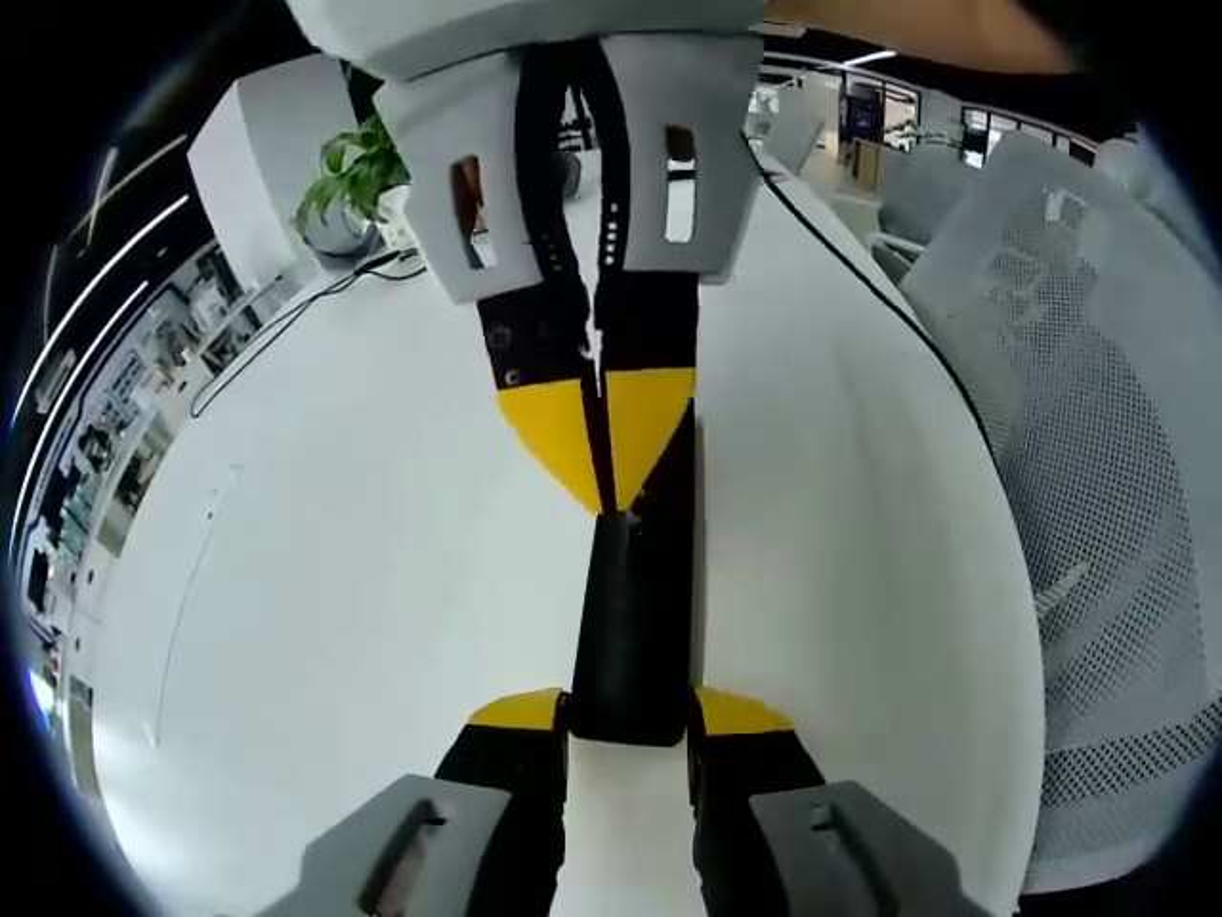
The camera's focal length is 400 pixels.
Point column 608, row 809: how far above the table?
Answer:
0 mm
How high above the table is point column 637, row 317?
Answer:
98 mm
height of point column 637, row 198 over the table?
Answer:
125 mm
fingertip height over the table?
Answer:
18 mm
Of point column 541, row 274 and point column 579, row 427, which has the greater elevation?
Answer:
point column 541, row 274
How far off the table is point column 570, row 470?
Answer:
61 mm
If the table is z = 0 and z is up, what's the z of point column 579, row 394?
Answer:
82 mm
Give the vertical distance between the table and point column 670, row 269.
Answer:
108 mm
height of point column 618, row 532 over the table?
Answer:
17 mm
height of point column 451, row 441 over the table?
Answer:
0 mm
